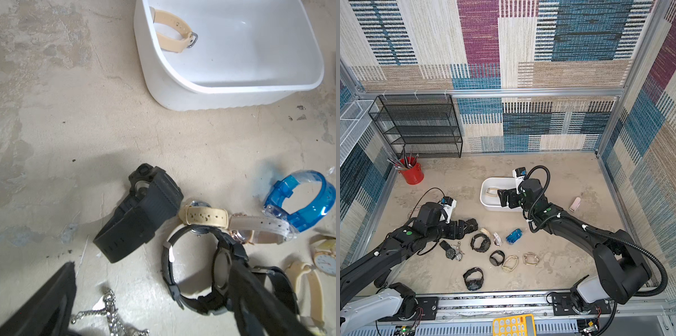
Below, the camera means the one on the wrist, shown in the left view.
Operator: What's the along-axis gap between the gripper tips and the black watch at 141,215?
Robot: Roughly 36 mm
